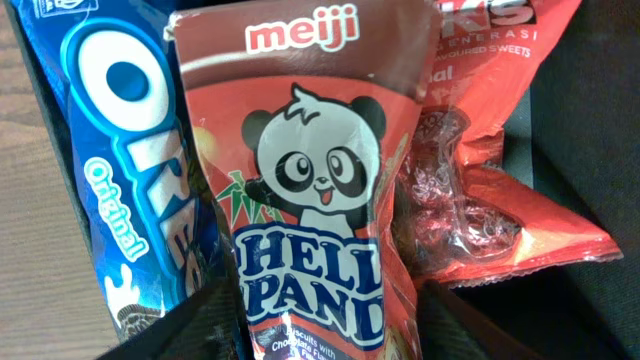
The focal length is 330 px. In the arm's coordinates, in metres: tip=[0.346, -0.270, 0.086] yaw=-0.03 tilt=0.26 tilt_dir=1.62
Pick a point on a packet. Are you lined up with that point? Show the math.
Packet: at (305, 86)
Going straight down, the gripper lands at: (319, 295)
Offset right in the picture ≈ -0.003 m
Offset up in the picture ≈ 0.058 m
Picture right, in the arm's axes = (cos(yaw), sin(yaw)) = (cos(-0.03), sin(-0.03)) = (1.000, -0.030)
Picture up, in the arm's axes = (-sin(yaw), cos(yaw)) = (0.030, 1.000)
Move = offset right × picture right + offset up × picture up = -0.003 × (1.000, -0.030) + 0.058 × (0.030, 1.000) = (-0.001, 0.058) m
Target = tip + move = (0.346, -0.270) + (-0.001, 0.058) = (0.345, -0.212) m
Distance to move = √((-0.001)² + 0.058²) = 0.058 m
Lined up (within 0.02 m)? 0.058 ≥ 0.02, so no
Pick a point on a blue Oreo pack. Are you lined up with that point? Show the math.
Blue Oreo pack: at (107, 58)
Going straight down, the gripper lands at: (319, 295)
Offset right in the picture ≈ -0.060 m
Offset up in the picture ≈ 0.066 m
Picture right, in the arm's axes = (cos(yaw), sin(yaw)) = (cos(-0.03), sin(-0.03)) = (1.000, -0.030)
Picture up, in the arm's axes = (-sin(yaw), cos(yaw)) = (0.030, 1.000)
Move = offset right × picture right + offset up × picture up = -0.060 × (1.000, -0.030) + 0.066 × (0.030, 1.000) = (-0.058, 0.068) m
Target = tip + move = (0.346, -0.270) + (-0.058, 0.068) = (0.288, -0.202) m
Distance to move = √((-0.058)² + 0.068²) = 0.089 m
Lined up (within 0.02 m)? 0.089 ≥ 0.02, so no
